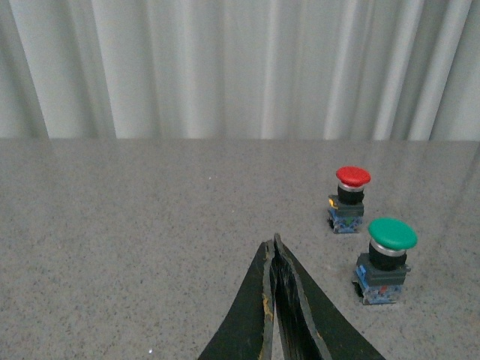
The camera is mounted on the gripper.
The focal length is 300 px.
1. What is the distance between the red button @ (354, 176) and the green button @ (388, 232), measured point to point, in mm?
100 mm
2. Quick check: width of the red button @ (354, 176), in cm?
3.5 cm
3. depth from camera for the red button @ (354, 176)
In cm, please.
33.6 cm
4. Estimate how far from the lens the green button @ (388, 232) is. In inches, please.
9.8 in
